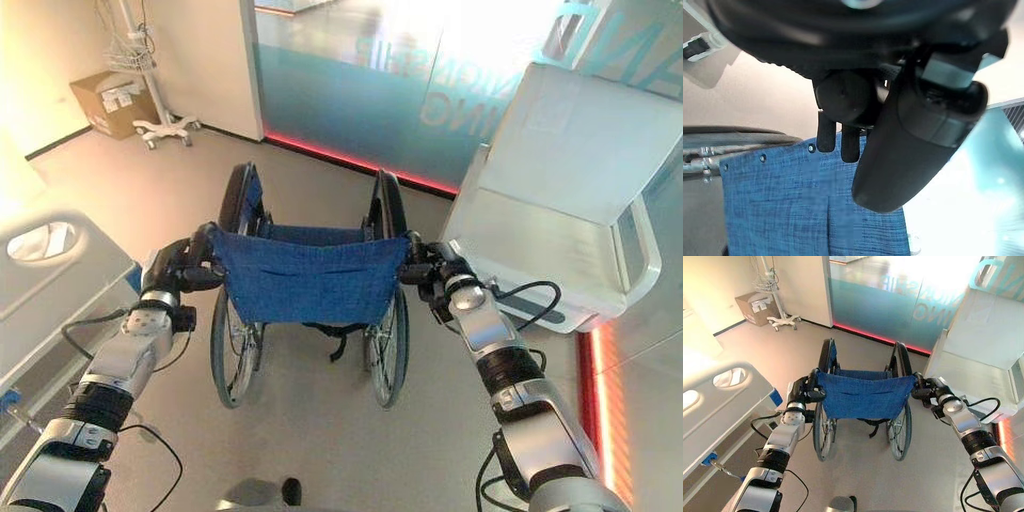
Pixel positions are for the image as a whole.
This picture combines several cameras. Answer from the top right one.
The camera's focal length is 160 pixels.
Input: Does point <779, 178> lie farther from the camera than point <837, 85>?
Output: yes
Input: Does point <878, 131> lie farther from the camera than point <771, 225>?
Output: no
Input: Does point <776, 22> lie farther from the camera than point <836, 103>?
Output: no
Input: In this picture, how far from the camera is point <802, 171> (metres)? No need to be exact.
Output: about 0.25 m
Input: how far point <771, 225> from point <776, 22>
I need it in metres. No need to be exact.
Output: about 0.31 m
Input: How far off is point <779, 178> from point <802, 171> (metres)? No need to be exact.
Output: about 0.05 m
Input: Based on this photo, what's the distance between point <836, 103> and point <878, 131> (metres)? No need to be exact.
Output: about 0.03 m
